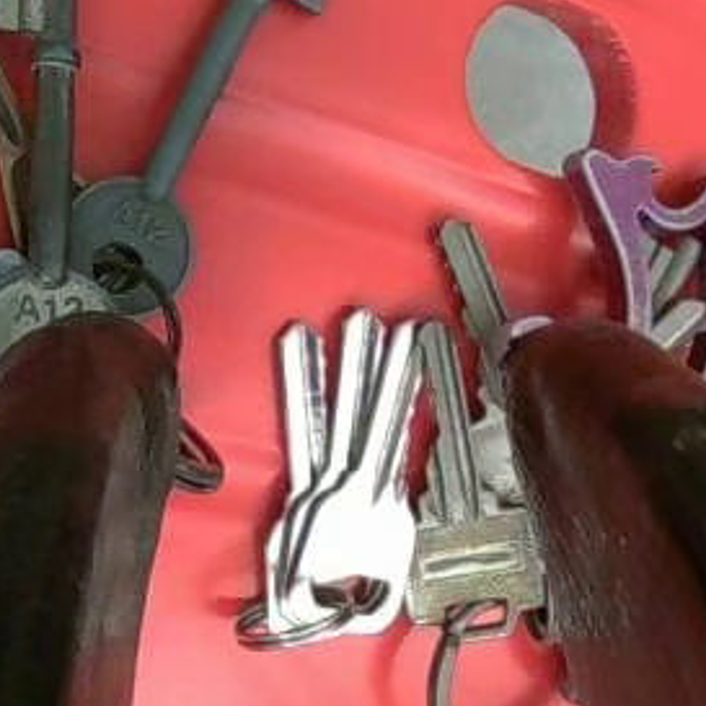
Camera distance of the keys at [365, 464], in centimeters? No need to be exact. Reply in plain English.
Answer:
The distance from the camera to the keys at [365, 464] is 15 cm.
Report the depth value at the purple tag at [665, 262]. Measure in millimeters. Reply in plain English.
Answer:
The purple tag at [665, 262] sits 168 mm from the camera.
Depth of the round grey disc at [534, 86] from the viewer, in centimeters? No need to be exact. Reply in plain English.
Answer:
The round grey disc at [534, 86] lies at roughly 16 cm from the camera.
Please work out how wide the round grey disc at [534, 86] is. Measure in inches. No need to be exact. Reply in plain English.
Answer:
The real-world width of the round grey disc at [534, 86] is close to 1 in.
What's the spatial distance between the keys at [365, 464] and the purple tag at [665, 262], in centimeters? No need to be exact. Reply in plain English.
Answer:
The segment joining the keys at [365, 464] and the purple tag at [665, 262] has a length of 6 cm.
